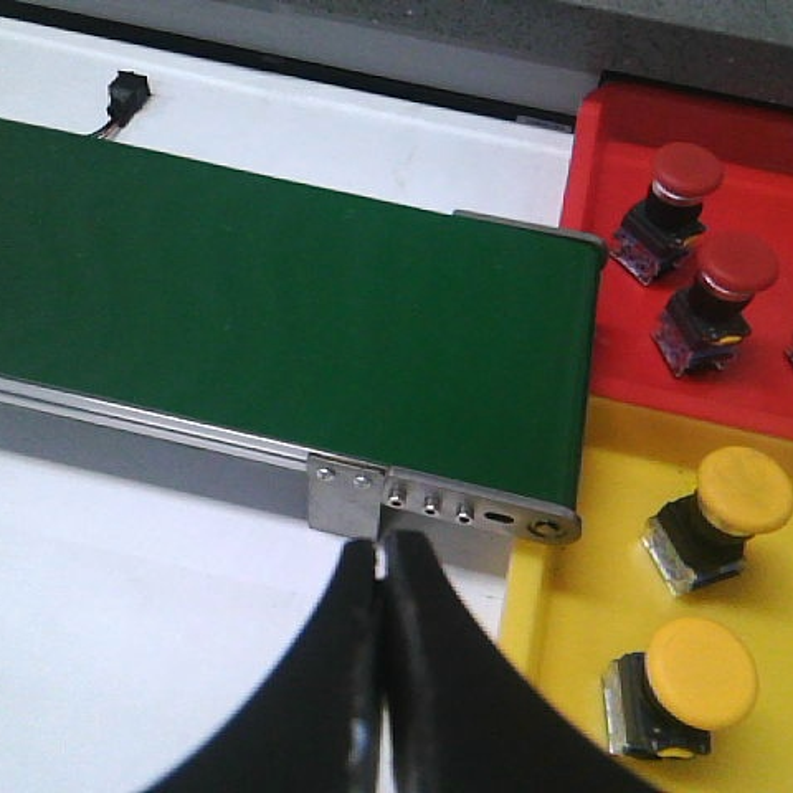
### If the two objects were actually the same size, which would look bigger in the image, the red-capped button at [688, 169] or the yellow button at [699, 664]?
the yellow button

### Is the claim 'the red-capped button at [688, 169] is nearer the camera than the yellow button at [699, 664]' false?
yes

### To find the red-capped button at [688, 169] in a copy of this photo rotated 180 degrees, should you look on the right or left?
left

